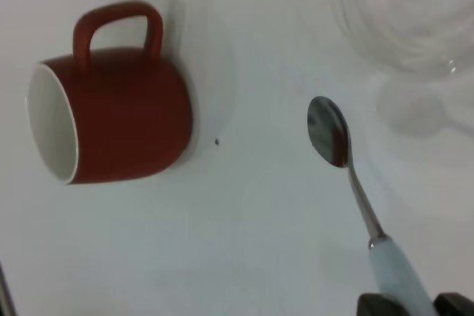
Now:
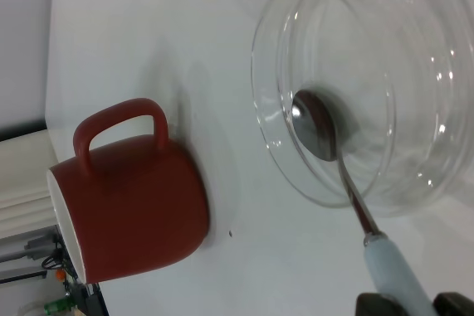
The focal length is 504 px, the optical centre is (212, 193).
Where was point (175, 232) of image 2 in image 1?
[162, 141]
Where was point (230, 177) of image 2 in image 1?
[227, 82]
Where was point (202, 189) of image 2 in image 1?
[187, 103]
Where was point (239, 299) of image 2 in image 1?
[217, 209]
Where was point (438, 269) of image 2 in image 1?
[456, 111]
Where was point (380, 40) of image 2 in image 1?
out of view
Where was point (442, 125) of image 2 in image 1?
out of view
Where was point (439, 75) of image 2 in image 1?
out of view
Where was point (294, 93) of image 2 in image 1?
out of view
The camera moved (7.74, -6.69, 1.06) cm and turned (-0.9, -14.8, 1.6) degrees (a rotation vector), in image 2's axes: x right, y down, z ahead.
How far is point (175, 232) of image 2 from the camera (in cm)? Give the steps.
Same point in image 1: (162, 141)
Lens distortion: small
Corrected for the turn = (162, 141) rotated by (0.9, 14.8, -1.6) degrees = (291, 132)
Parallax in x = 291 - 175 = 116 px
Pixels from centre = 291 - 212 = 79 px
Depth = (focal length * move right - pixels from centre * move ahead) / parallax = (504 * 7.74 - 79 * 1.06) / 116 = (3900.96 - 83.74) / 116 = 3817.22 / 116 = 32.9 cm
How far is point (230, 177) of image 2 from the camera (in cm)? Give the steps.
Same point in image 1: (227, 82)
Lens distortion: small
Corrected for the turn = (227, 82) rotated by (0.9, 14.8, -1.6) degrees = (358, 67)
Parallax in x = 358 - 230 = 128 px
Pixels from centre = 358 - 212 = 146 px
Depth = (focal length * move right - pixels from centre * move ahead) / parallax = (504 * 7.74 - 146 * 1.06) / 128 = (3900.96 - 154.76) / 128 = 3746.2 / 128 = 29.3 cm
